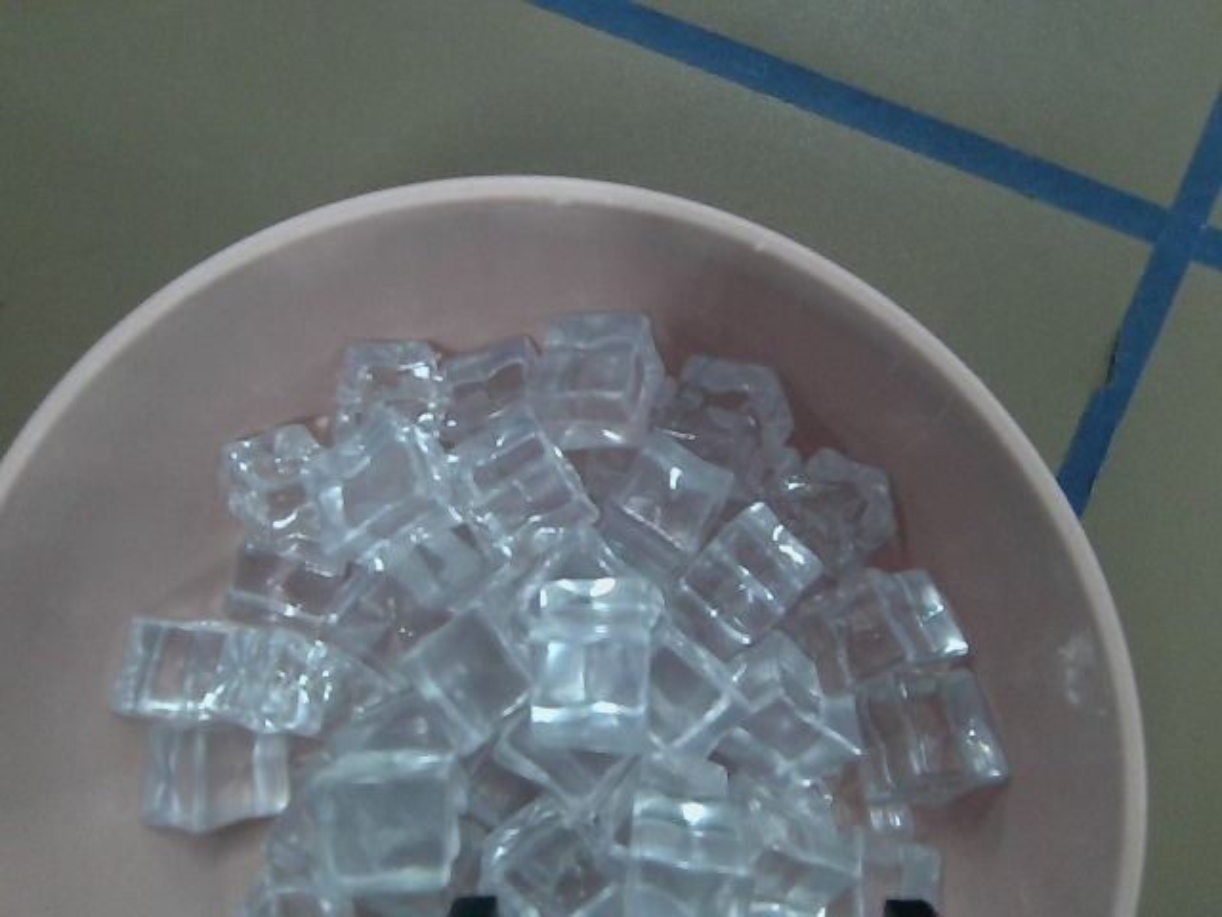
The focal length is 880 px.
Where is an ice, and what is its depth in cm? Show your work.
Location: (596, 381)
Edge pixels: (529, 384), (664, 376)
Span in the image = sqrt((664 - 529)**2 + (384 - 376)**2) = 135 px
Actual span ~ 2.9 cm
Depth = focal length * actual span / span in the image = 880 * 2.9 / 135 = 18.9 cm
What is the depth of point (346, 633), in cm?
18.9
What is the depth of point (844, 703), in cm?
18.3
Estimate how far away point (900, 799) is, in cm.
18.4
